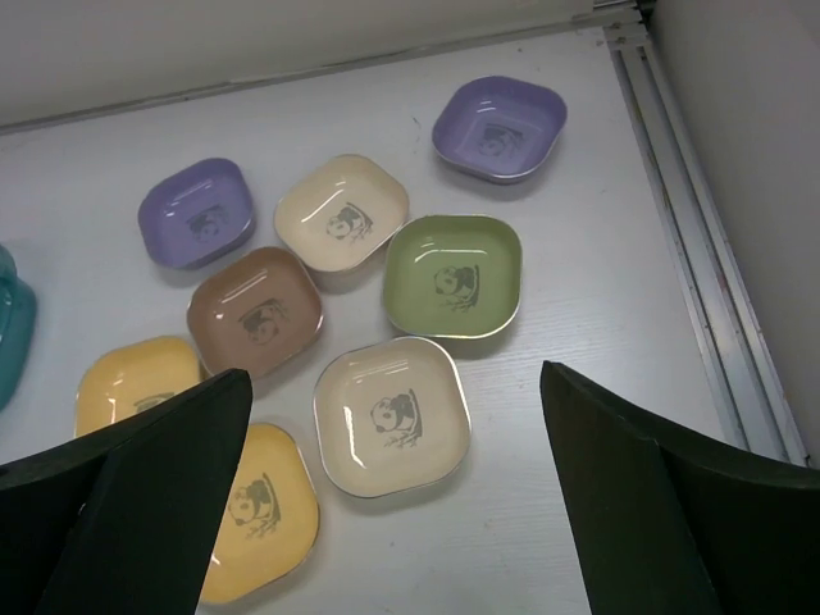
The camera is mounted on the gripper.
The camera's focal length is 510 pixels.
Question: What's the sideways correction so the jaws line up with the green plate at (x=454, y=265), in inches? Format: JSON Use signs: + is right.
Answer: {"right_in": 2.1}

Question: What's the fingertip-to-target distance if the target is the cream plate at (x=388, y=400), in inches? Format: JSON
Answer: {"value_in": 14.7}

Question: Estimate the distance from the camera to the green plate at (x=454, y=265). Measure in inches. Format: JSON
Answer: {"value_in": 22.1}

